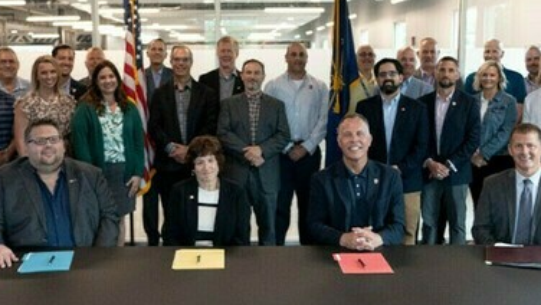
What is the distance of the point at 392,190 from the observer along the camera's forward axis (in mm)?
2633

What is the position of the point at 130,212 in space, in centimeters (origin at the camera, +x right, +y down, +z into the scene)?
(-87, 37, 354)

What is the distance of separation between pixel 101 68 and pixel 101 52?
1158mm

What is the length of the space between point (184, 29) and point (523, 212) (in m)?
3.58

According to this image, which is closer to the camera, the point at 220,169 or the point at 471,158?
the point at 220,169

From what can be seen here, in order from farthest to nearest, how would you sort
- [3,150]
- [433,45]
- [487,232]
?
[433,45], [3,150], [487,232]

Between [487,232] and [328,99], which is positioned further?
[328,99]

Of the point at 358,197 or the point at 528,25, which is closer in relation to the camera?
the point at 358,197

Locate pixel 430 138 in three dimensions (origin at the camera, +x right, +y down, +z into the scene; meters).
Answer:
(1.02, -0.09, 3.69)

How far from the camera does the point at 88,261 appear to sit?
2.08 metres

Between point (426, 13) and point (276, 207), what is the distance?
2616 millimetres

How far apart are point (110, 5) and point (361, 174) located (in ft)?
11.6

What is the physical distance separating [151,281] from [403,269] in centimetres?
86

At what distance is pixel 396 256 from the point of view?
7.09 feet

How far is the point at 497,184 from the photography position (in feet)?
8.38

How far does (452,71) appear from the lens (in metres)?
3.69

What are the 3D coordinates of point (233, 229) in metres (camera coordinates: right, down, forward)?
(-0.18, 0.36, 2.73)

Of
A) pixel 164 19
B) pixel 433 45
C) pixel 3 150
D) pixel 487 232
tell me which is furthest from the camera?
pixel 164 19

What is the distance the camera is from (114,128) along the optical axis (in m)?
3.35

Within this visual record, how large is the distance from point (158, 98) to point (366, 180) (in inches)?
67.8

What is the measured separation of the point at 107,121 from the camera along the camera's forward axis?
10.9 feet

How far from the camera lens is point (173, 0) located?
5.25m

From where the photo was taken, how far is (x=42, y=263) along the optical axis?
2.03 metres
